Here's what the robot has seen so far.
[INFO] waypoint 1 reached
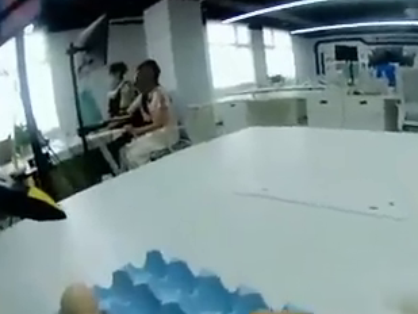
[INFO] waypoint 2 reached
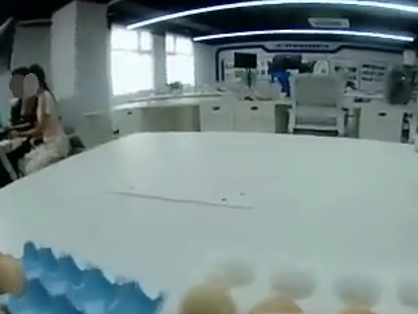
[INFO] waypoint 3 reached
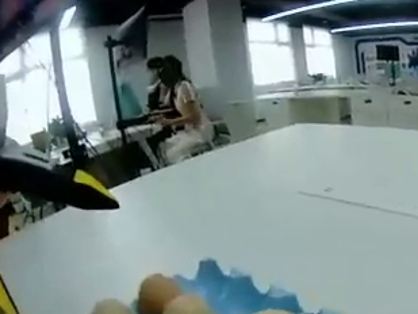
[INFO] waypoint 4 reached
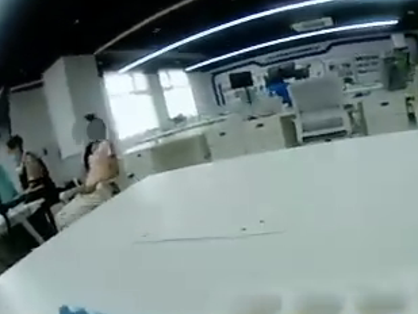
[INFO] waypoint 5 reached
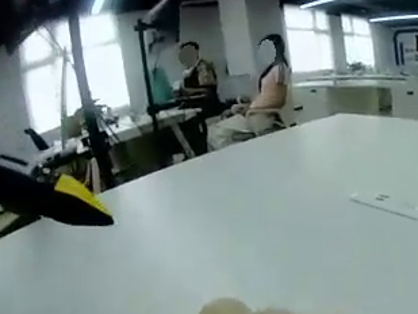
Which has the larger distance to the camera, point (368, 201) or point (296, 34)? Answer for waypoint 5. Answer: point (296, 34)
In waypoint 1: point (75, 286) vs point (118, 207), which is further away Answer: point (118, 207)
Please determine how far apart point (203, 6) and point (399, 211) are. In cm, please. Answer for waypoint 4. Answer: 458.4 cm
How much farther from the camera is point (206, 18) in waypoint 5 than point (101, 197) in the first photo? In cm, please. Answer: 403.6 cm
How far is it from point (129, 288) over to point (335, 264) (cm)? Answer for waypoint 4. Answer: 29.0 cm
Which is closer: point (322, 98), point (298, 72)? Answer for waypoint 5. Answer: point (322, 98)
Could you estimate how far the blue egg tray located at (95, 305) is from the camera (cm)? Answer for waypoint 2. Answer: 19.3 cm
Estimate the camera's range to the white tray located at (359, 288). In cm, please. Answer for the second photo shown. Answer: 18.2 cm
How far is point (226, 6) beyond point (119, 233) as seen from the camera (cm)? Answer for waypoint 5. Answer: 380.6 cm
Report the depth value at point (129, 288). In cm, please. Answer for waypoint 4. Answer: 37.7 cm
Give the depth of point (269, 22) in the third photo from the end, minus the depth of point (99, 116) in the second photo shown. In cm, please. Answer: 201.3 cm
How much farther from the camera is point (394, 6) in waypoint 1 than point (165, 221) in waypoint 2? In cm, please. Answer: 399.2 cm
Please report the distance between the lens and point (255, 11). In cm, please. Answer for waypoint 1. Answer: 507.6 cm
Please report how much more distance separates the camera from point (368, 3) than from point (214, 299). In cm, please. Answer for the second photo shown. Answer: 352.3 cm
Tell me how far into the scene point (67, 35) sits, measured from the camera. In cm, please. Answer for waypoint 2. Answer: 379.6 cm
